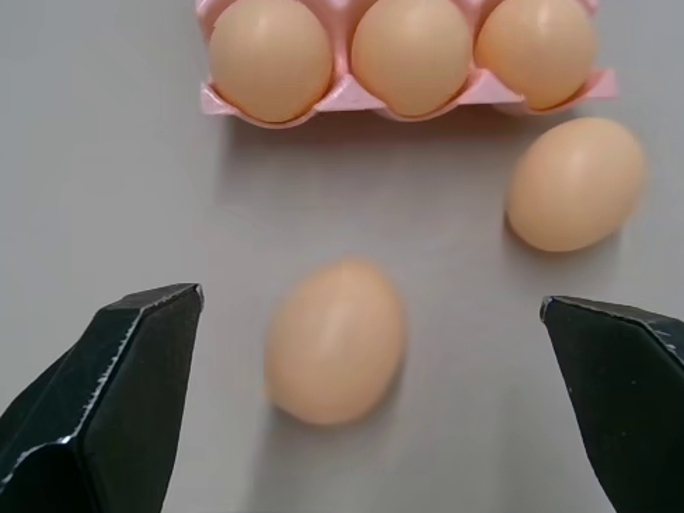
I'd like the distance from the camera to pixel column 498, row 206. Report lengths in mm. About 192 mm.
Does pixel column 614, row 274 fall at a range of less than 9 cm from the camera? no
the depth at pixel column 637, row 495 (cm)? About 7 cm.
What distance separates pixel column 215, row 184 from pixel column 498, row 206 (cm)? 10 cm or so.
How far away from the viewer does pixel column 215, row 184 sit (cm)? Approximately 19 cm.
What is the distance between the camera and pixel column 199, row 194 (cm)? Depth: 19 cm.
